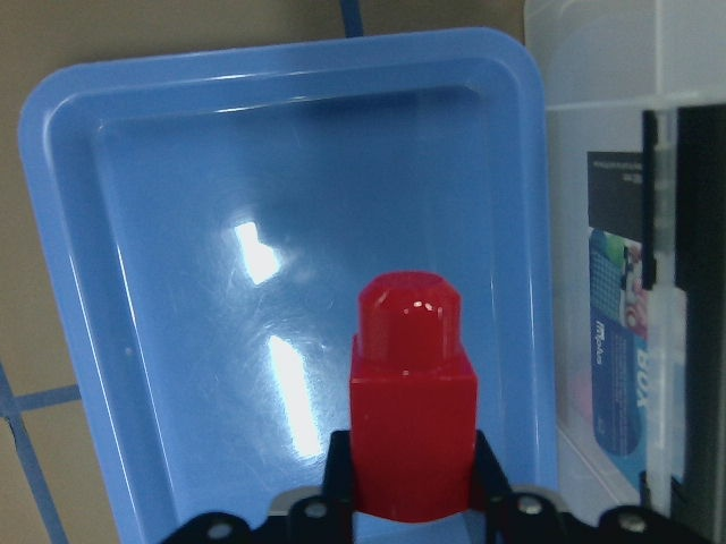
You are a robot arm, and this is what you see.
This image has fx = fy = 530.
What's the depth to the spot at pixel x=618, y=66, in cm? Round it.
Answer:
I'd estimate 21 cm.
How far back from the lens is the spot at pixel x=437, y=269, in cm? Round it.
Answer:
32 cm or so.
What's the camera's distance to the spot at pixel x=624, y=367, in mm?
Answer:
It's about 226 mm away.
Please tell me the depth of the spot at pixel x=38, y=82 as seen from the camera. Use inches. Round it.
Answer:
Maybe 11 in.
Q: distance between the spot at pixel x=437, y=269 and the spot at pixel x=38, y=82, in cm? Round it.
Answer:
Just about 24 cm.
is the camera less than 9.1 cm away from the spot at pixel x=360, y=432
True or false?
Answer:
False
